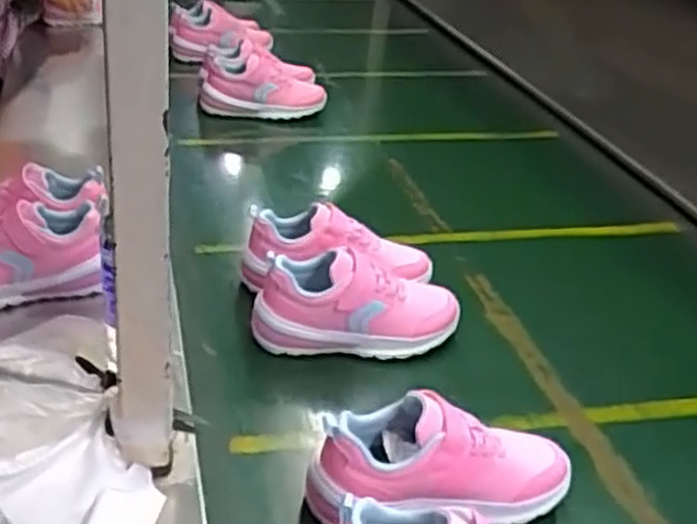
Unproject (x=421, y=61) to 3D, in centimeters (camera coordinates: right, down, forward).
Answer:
(16.9, -46.3, 183.5)

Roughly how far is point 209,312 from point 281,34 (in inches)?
43.74

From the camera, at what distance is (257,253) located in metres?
0.935

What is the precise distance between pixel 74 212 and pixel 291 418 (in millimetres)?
335

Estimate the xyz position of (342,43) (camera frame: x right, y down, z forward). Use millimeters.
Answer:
(-13, -524, 1882)

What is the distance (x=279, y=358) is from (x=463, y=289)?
24.7cm

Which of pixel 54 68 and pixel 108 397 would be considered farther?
pixel 54 68

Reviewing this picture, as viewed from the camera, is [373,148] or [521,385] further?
[373,148]

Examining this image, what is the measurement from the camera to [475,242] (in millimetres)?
1109

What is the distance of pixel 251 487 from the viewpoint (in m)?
0.715

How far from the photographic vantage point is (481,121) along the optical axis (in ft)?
5.173

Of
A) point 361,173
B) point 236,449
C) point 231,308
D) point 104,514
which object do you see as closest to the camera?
point 104,514

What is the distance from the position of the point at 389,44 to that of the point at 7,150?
981 mm

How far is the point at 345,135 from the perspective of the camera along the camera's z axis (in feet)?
4.432

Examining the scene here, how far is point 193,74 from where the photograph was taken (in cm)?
151.5

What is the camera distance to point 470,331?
0.925m

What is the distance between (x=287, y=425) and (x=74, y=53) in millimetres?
1221

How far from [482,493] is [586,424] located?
0.193 metres

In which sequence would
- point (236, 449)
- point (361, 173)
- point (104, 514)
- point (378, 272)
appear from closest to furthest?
point (104, 514) < point (236, 449) < point (378, 272) < point (361, 173)

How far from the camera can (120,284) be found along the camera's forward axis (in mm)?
573

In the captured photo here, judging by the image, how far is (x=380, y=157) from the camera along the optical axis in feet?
4.408

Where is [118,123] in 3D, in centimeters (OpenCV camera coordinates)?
(-15.2, -9.2, 51.1)

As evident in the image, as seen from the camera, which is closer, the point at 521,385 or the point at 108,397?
the point at 108,397
